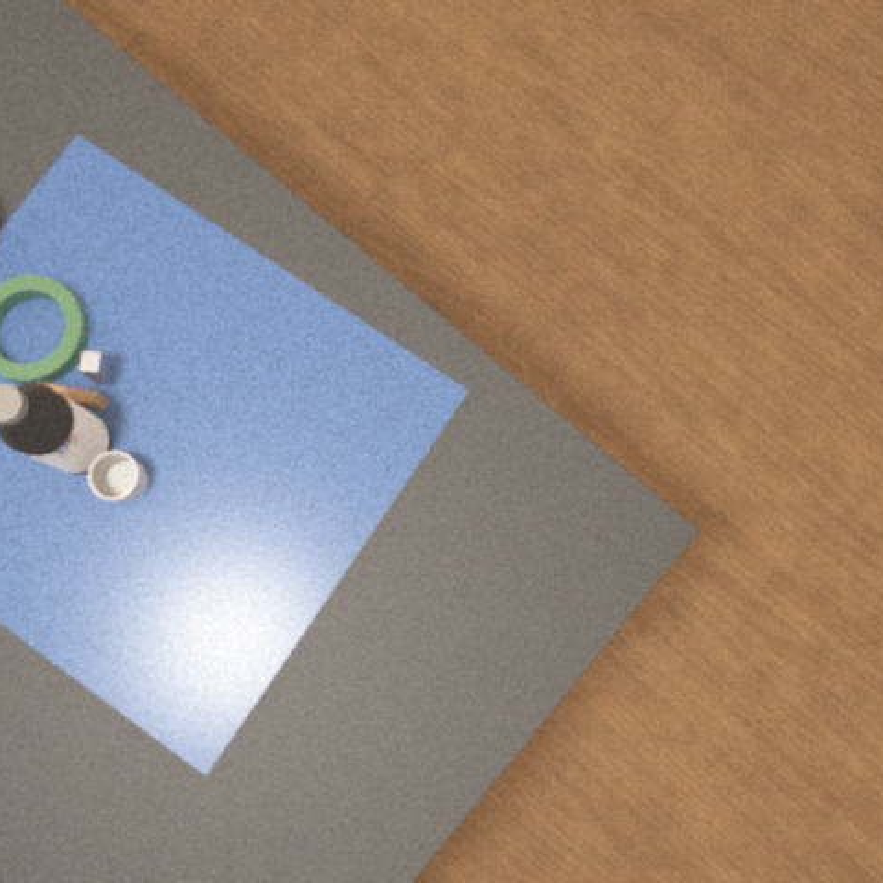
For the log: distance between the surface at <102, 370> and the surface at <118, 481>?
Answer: 4.3 inches
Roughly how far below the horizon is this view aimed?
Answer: 79 deg
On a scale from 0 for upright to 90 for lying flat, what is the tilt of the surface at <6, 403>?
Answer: 90 deg
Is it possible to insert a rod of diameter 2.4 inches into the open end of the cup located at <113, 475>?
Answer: no
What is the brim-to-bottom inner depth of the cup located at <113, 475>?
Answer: 1.5 inches
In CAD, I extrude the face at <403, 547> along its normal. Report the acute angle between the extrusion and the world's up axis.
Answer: 0 deg
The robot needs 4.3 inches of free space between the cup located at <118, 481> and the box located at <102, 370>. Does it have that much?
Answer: no
